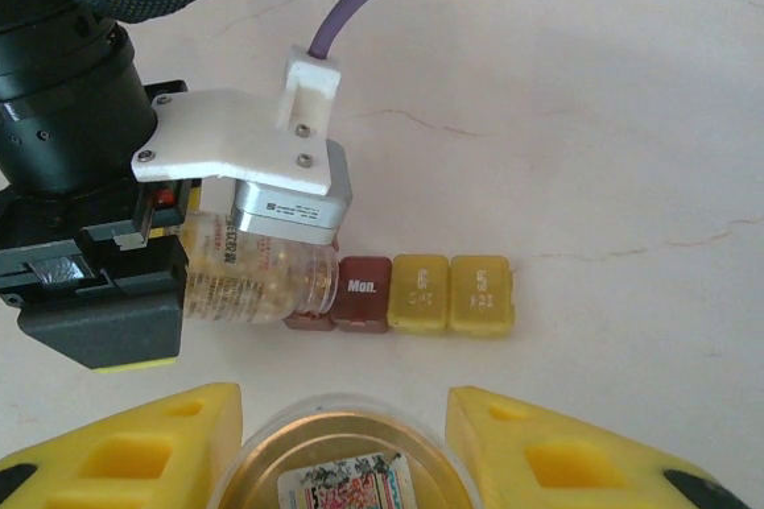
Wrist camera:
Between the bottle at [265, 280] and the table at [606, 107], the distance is 25.7 centimetres.
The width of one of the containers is 2.8 centimetres.
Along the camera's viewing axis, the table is 34.0 centimetres out.
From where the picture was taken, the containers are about 25.4 centimetres away.
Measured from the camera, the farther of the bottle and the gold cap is the bottle.
